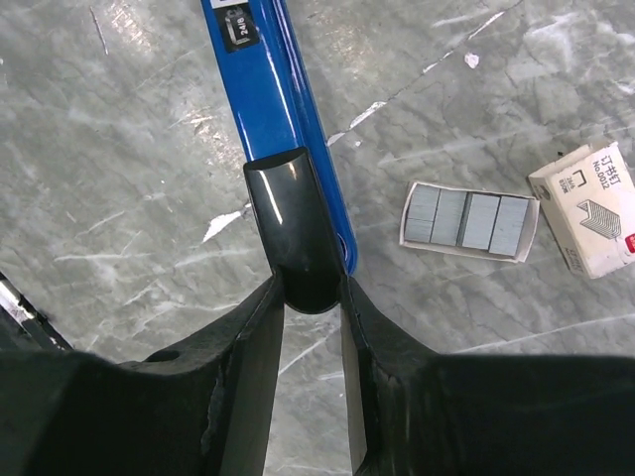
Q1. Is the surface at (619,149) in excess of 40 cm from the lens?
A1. no

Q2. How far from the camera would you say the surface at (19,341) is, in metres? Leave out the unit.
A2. 0.218

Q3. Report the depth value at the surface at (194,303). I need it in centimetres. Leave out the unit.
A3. 20.7

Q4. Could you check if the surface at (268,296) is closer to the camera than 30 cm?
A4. yes

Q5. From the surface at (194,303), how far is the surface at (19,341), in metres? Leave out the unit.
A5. 0.106

